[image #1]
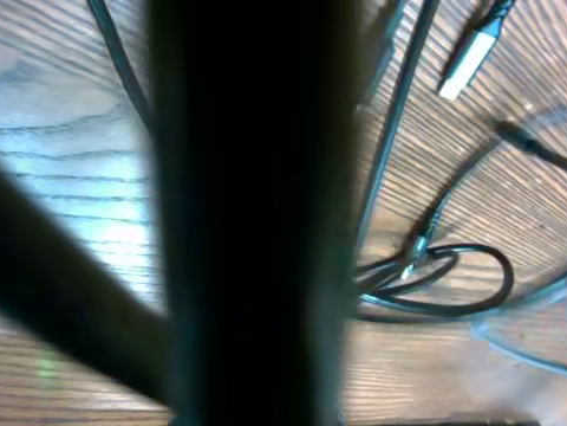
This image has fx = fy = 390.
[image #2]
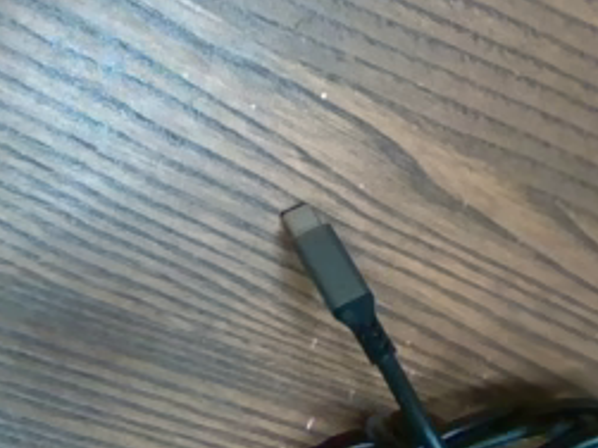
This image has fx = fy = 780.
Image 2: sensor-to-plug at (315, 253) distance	20.1 centimetres
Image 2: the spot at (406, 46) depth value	20.6 centimetres
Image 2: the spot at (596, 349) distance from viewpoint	25.7 centimetres
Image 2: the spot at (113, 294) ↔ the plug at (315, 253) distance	5.3 centimetres
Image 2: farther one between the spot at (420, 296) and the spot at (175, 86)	the spot at (420, 296)
